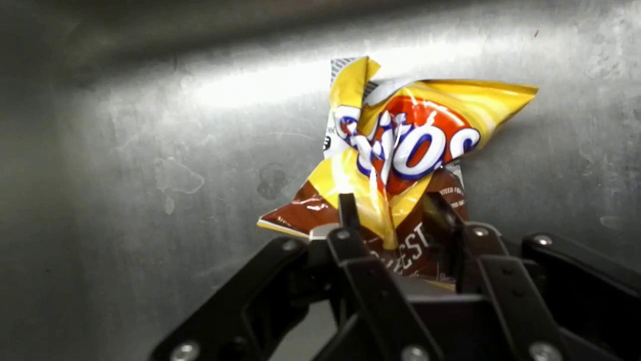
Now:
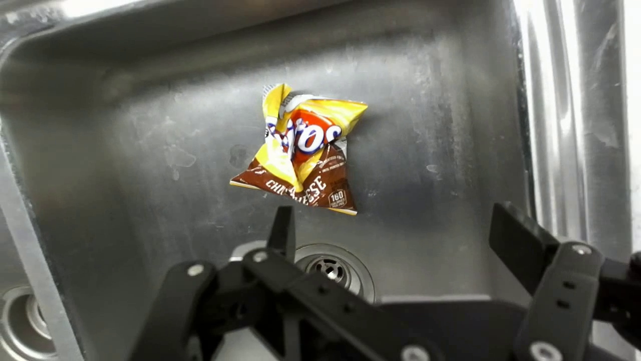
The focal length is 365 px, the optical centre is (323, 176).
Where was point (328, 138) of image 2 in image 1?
[453, 152]
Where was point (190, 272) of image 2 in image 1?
on the gripper
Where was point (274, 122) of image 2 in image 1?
[355, 116]
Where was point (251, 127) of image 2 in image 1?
[297, 135]
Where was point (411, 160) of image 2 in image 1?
[572, 206]
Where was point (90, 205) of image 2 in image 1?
[8, 246]
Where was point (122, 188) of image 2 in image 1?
[79, 221]
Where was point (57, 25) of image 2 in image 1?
out of view
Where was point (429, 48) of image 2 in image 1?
[624, 13]
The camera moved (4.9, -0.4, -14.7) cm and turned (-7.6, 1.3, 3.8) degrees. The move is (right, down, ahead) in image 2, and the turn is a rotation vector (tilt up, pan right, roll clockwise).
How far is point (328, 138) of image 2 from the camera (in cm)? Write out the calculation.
Same point in image 1: (453, 152)
Lens distortion: small
Corrected for the turn = (453, 152) rotated by (7.6, -1.3, -3.8) degrees = (443, 95)
Parallax in x = 443 − 328 = 115 px
Pixels from centre = 443 − 323 = 120 px
Depth = (focal length × move right − pixels from centre × move ahead) ÷ parallax = (365 × 4.9 − 120 × (-14.7)) ÷ 115 = (1788.5 − (-1764)) ÷ 115 = 3552.5 ÷ 115 = 30.9 cm
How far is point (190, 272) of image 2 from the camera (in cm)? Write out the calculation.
Same point in image 1: it moves with the camera, so can't triangulate
Estimated depth ≈ 10.6 cm
